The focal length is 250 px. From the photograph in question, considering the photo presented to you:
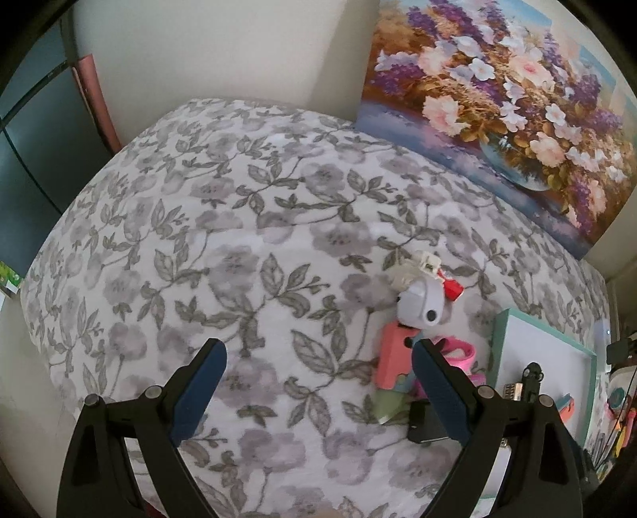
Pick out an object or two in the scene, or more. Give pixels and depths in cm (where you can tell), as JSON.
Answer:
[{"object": "floral cloth", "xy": [199, 238], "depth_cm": 28.9}, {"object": "flower painting", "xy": [498, 99]}]

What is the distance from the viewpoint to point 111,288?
250mm

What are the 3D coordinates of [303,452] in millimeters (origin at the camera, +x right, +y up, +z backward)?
(-14, -172, -190)

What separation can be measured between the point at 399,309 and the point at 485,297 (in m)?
0.149

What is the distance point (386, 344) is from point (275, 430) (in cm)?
13.9

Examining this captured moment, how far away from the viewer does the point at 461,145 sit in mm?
339

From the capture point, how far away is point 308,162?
14.30 inches

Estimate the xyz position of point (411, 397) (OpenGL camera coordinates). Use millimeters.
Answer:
(94, -124, -210)

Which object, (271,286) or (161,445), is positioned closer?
(161,445)

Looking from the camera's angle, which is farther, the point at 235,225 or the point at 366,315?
the point at 235,225

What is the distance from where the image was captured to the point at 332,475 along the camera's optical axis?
179mm

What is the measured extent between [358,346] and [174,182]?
1.226 feet

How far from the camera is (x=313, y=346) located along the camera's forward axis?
0.239m

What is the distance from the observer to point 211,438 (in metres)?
0.188

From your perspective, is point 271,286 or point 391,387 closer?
point 391,387

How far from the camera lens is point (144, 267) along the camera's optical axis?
0.879 feet

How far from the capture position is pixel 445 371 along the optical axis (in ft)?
0.267

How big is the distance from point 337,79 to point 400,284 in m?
0.451
